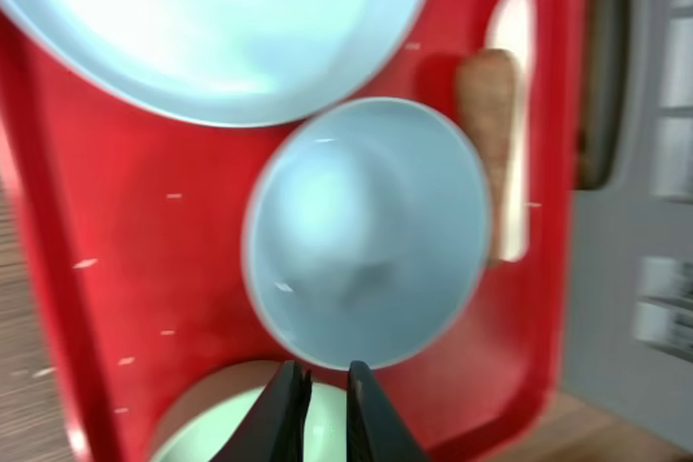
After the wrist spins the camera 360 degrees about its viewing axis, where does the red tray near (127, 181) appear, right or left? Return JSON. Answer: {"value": "left"}
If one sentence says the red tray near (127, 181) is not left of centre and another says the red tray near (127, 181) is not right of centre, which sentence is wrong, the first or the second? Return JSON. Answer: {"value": "the first"}
